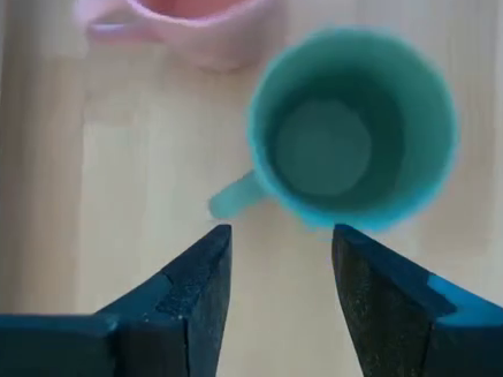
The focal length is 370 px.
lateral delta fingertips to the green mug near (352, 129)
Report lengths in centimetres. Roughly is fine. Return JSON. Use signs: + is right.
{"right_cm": 6}
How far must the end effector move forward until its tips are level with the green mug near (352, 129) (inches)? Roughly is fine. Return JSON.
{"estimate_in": 6}
